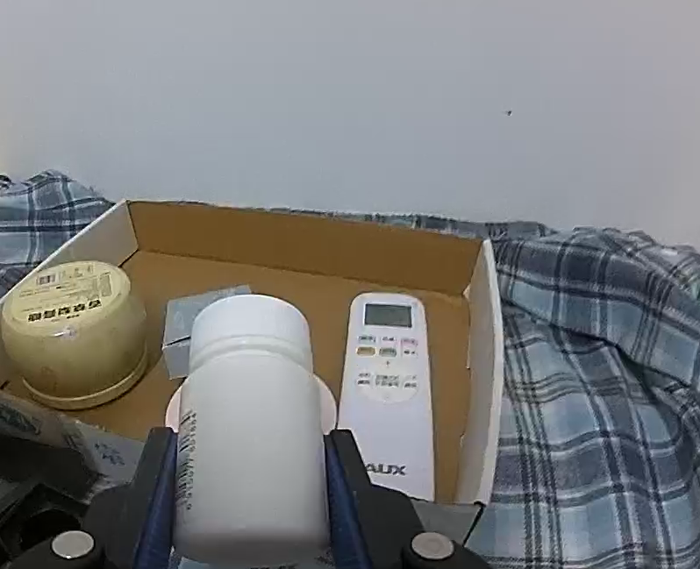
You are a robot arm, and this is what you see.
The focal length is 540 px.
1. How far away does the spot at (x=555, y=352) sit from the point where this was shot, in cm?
28.2
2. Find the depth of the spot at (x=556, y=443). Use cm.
23.3
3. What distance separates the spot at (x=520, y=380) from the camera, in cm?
26.9
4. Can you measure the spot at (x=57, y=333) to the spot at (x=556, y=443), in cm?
23.2
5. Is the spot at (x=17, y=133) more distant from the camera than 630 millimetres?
No.
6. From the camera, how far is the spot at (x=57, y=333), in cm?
20.7
